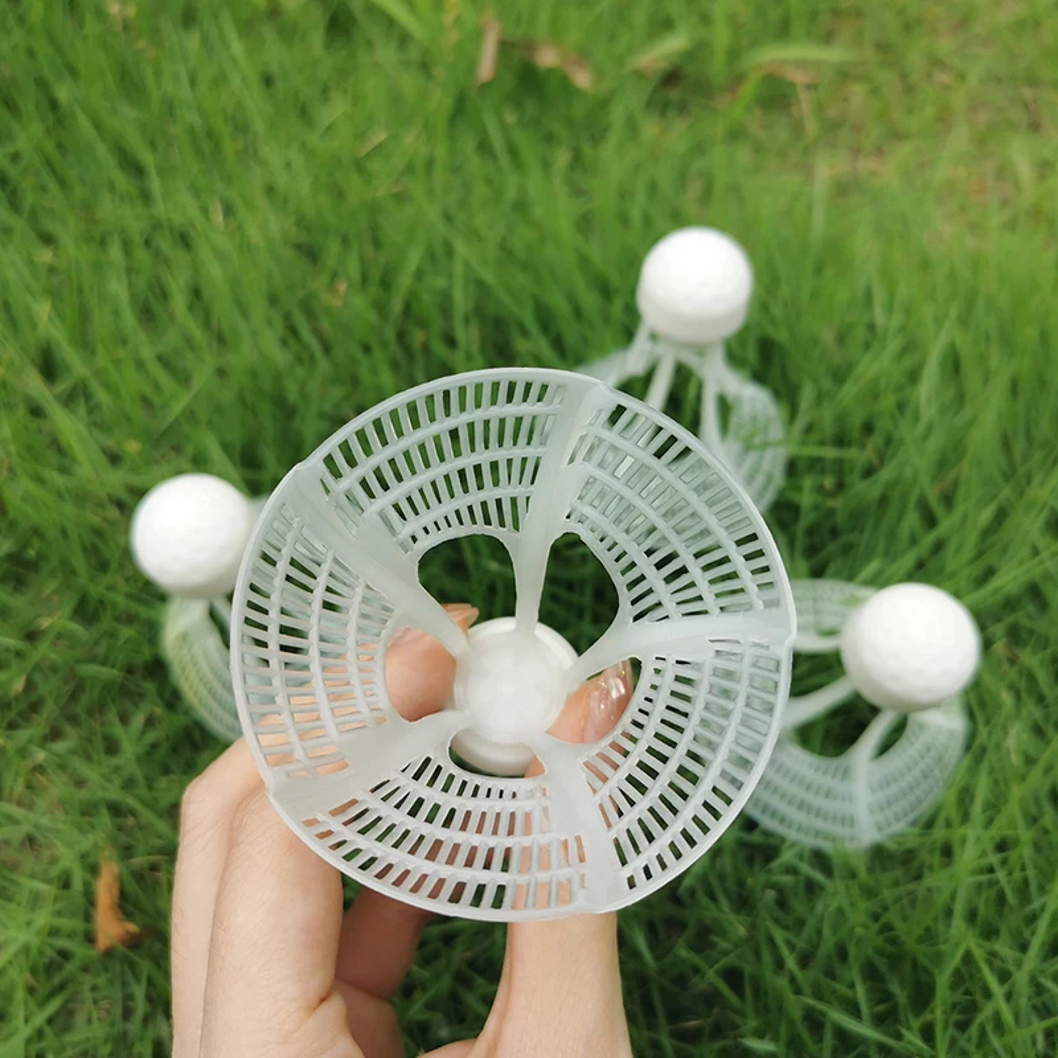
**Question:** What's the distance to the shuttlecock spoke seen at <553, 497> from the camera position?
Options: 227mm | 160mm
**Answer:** 227mm

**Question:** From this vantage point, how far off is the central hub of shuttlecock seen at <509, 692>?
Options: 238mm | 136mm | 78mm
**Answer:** 238mm

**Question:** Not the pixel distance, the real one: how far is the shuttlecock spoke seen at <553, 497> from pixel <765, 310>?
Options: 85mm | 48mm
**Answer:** 85mm

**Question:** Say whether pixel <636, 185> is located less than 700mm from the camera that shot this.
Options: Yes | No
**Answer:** Yes

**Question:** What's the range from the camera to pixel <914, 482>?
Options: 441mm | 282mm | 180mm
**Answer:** 282mm

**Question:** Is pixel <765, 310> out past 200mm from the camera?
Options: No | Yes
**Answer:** Yes

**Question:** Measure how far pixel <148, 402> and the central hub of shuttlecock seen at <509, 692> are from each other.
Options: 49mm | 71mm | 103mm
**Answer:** 103mm

